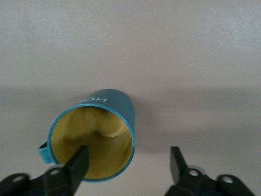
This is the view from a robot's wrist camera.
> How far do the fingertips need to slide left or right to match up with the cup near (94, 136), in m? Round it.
Maybe 0.06 m left.
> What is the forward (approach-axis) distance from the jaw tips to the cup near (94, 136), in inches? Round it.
3 in more.
